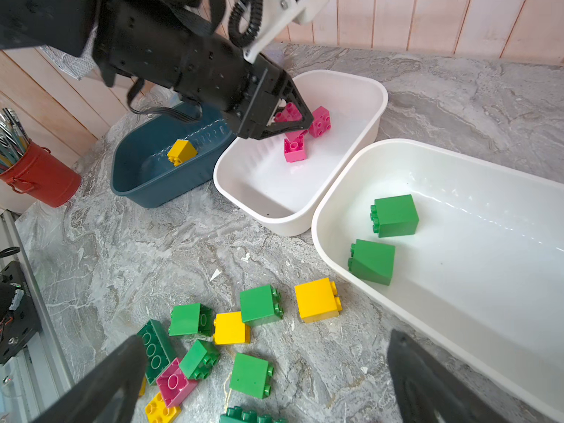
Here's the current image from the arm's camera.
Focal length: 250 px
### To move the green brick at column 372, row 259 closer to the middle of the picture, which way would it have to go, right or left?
left

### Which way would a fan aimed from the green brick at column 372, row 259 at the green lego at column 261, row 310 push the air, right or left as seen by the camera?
left

